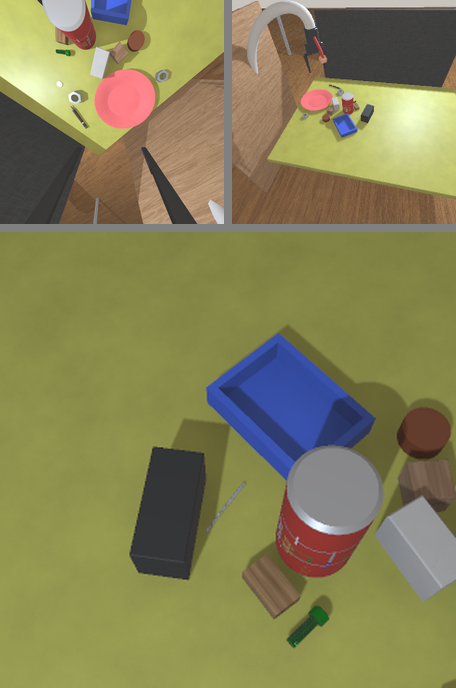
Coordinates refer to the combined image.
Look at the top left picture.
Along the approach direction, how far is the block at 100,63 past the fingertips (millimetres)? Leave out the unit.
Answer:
159
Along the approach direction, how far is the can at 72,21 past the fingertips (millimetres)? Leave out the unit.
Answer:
87
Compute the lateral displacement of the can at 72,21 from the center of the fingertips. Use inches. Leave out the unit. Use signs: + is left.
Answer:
2.5
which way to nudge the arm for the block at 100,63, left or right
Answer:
left
